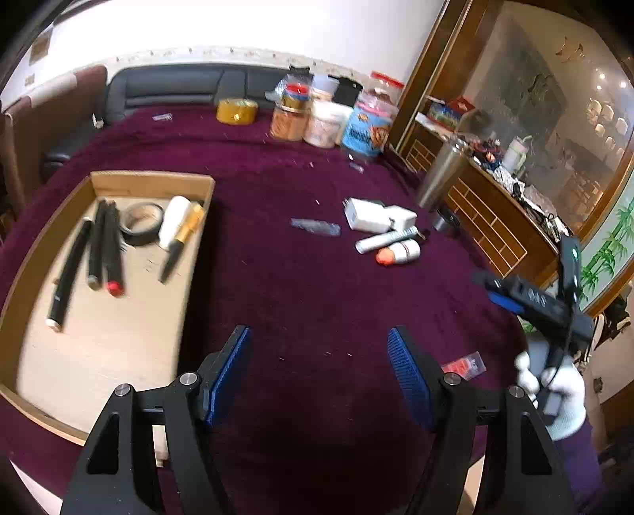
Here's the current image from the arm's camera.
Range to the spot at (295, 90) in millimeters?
422 millimeters.
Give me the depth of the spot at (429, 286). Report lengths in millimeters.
319 millimeters.
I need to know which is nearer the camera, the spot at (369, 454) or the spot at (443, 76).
The spot at (369, 454).
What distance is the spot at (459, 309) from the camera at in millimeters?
309 millimeters.
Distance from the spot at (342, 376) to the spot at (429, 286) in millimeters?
194 millimeters.
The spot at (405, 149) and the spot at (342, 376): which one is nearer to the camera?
The spot at (342, 376).
